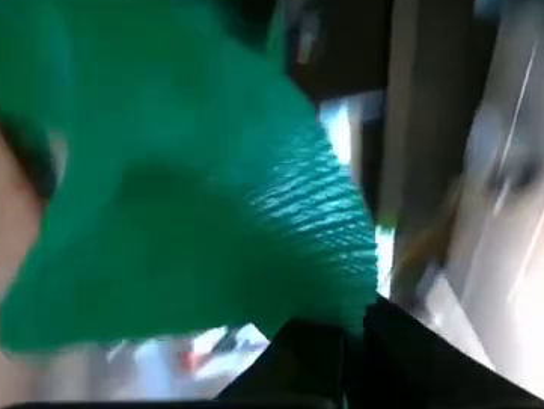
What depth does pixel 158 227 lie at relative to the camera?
0.369ft

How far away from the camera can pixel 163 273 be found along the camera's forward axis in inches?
4.38

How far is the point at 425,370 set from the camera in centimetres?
6.4

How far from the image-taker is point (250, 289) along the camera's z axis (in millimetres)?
104

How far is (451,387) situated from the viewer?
0.194 ft

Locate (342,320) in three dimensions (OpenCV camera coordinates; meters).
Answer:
(0.012, 0.020, 0.084)

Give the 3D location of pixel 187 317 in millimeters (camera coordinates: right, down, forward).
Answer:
(-18, 25, 108)

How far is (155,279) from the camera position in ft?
0.366

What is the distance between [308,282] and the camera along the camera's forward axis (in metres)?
0.097

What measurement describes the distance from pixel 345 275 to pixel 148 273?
0.150 feet

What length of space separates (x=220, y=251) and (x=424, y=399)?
0.060 m

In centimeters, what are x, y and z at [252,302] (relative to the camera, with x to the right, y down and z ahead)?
(-0.4, 2.1, 10.4)

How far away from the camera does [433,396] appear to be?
0.057m

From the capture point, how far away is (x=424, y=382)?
2.39 inches
